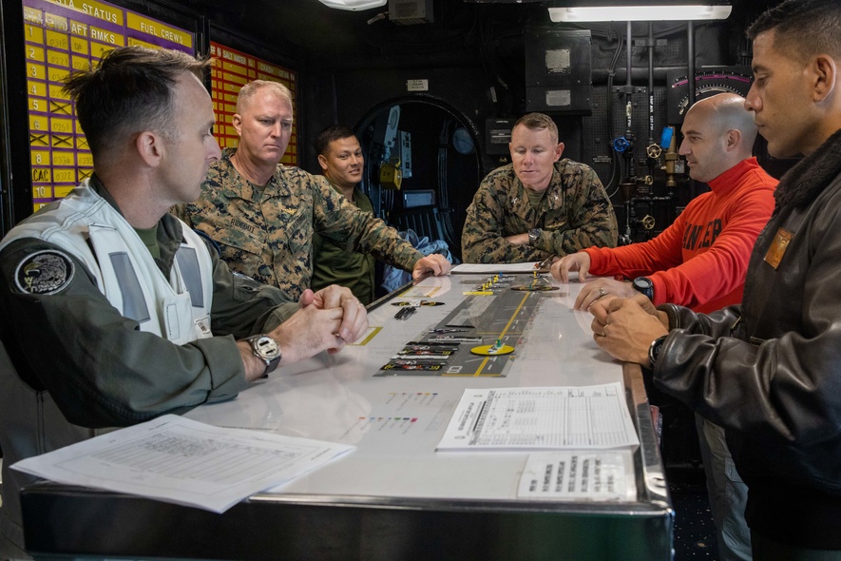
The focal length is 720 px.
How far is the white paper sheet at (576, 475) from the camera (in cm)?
106.2
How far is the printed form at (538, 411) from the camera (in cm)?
131.2
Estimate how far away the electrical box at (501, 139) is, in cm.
627.3
